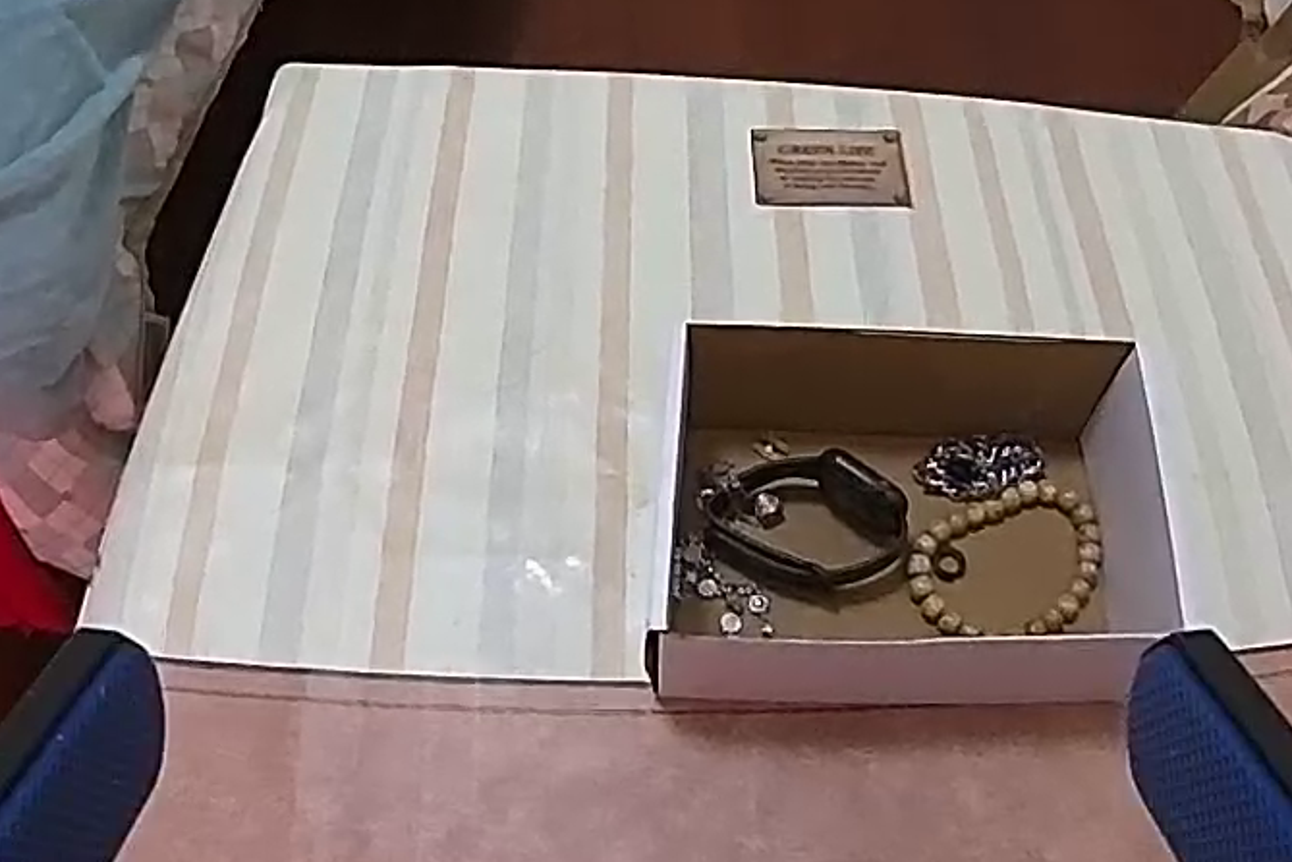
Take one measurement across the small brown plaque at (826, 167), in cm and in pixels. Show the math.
Actual span ~ 7.4 cm
Opposite edges: (754, 167), (904, 167)
Apparent span = 904 - 754 = 150 px
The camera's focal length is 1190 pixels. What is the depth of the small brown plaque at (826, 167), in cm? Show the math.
Depth = focal length * actual span / apparent span = 1190 * 7.4 / 150 = 58.7 cm
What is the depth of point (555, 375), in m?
0.497
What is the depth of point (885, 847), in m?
0.377
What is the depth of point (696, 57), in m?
1.281
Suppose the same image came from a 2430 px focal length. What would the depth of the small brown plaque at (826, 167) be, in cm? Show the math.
Depth = focal length * actual span / apparent span = 2430 * 7.4 / 150 = 119.9 cm
